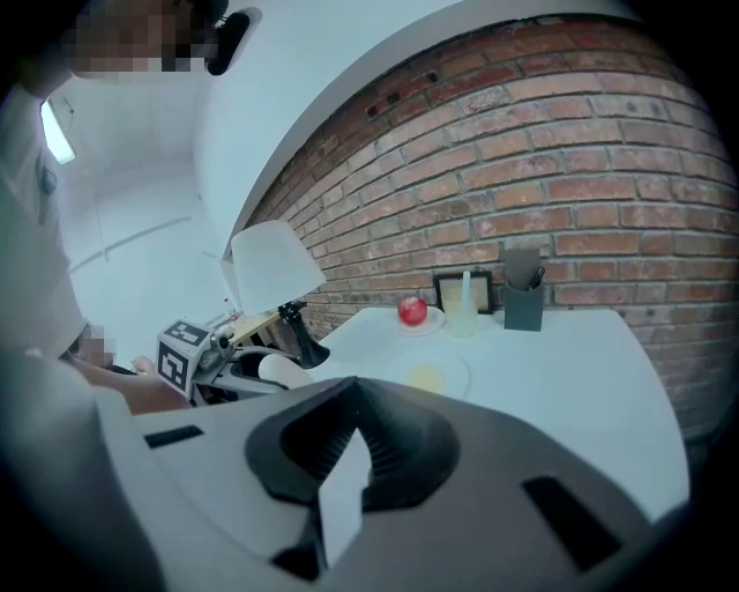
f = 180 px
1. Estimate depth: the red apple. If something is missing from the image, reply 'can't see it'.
41.8 cm.
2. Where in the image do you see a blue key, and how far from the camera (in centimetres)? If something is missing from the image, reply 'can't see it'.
can't see it
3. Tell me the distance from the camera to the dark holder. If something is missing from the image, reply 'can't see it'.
27.9 cm.
